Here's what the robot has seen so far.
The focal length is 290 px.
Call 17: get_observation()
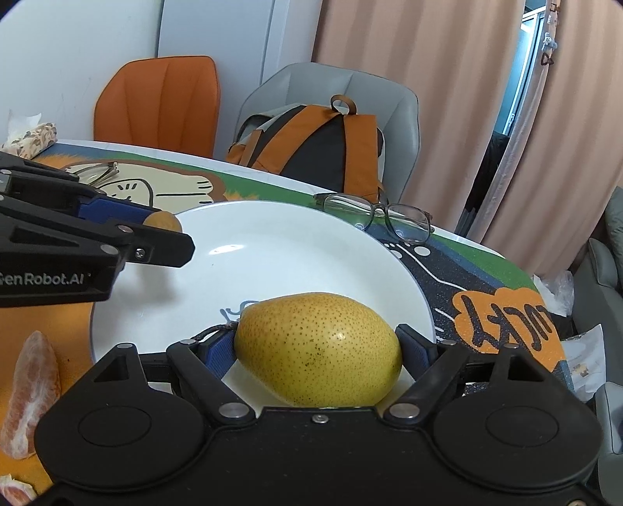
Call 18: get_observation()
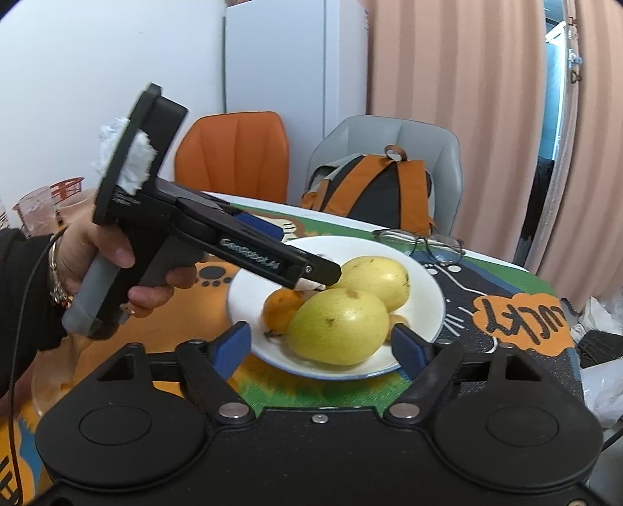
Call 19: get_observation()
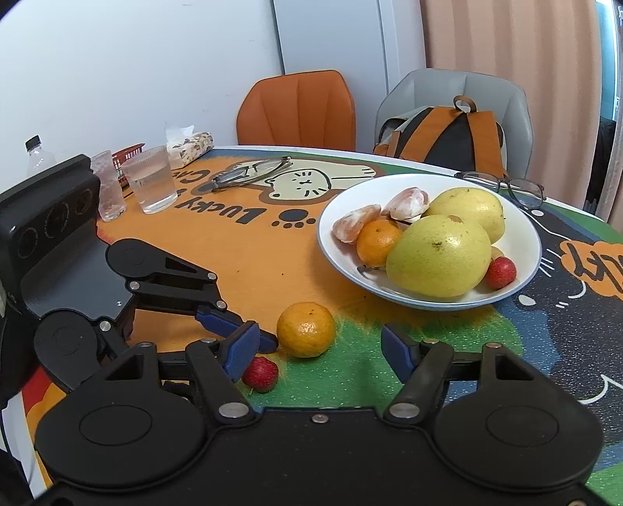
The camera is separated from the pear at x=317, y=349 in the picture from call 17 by 10cm.
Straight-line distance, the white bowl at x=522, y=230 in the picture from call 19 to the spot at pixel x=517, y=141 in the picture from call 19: 50cm.
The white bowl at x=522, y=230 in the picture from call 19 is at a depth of 22cm.
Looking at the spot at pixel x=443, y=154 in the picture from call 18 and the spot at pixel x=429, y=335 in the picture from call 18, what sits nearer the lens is the spot at pixel x=429, y=335 in the picture from call 18.
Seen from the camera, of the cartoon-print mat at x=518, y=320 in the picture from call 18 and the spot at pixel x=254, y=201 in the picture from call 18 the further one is the spot at pixel x=254, y=201 in the picture from call 18.
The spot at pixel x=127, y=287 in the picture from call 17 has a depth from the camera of 15cm.
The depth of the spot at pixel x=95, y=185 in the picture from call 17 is 29cm.
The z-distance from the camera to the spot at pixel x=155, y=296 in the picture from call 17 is 17cm.
